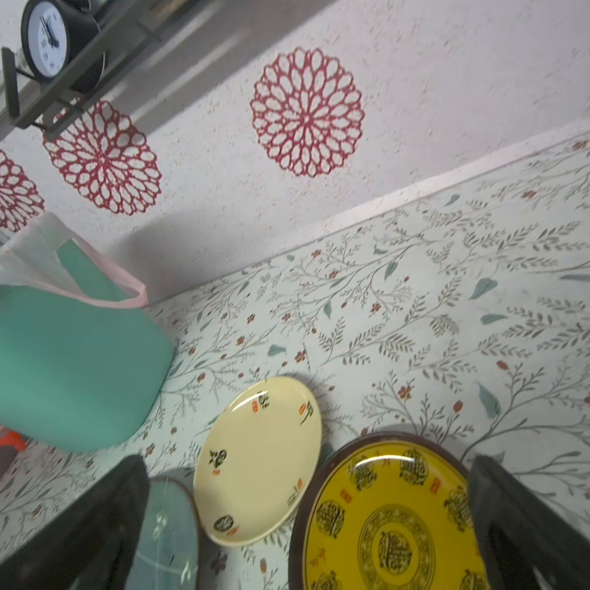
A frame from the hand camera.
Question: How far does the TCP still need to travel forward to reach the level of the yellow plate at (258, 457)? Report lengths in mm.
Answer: 171

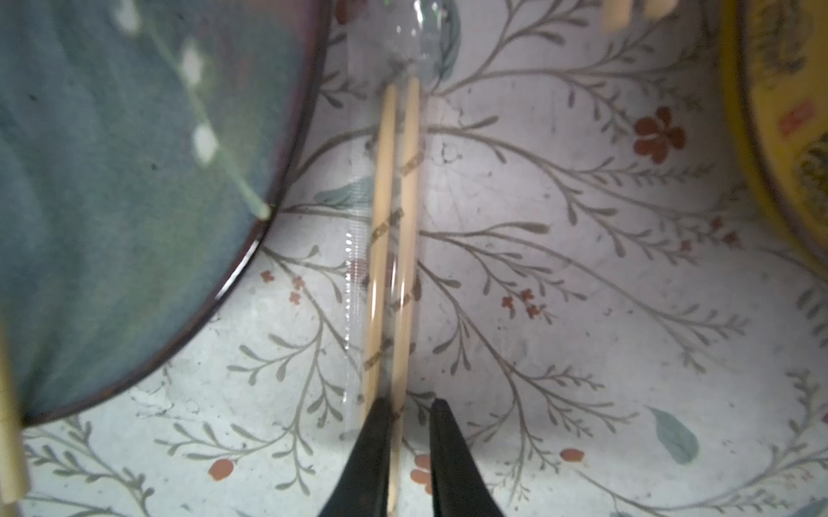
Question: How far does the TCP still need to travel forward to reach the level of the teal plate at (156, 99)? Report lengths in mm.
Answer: 16

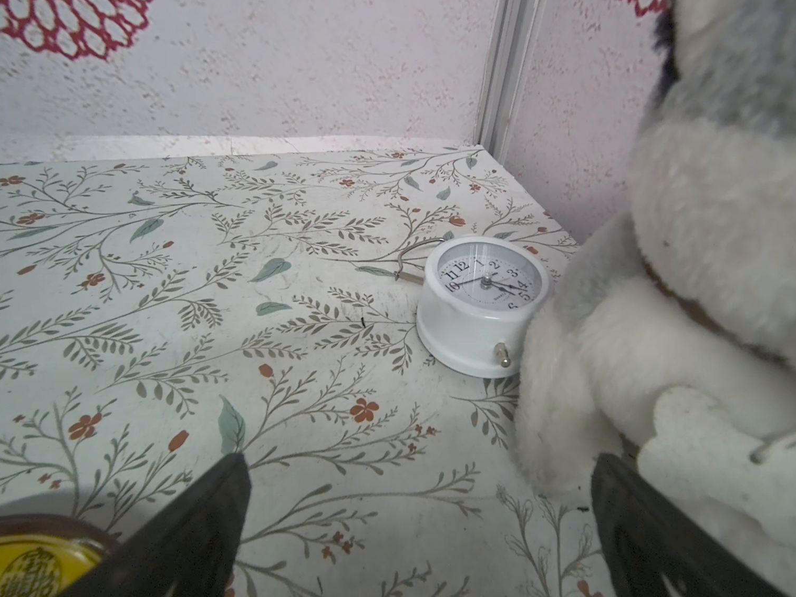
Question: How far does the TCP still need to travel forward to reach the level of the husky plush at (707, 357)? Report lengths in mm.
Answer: 24

